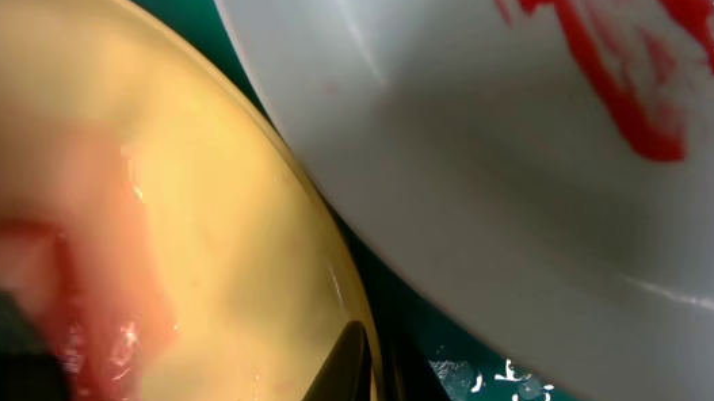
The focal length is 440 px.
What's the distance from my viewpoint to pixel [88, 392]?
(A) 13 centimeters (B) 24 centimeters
(A)
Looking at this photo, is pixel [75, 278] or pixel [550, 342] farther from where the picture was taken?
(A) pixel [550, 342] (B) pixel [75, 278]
(B)
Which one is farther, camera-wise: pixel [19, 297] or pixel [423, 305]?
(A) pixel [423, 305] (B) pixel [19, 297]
(B)
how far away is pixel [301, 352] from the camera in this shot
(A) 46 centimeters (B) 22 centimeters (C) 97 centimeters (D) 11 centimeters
(D)
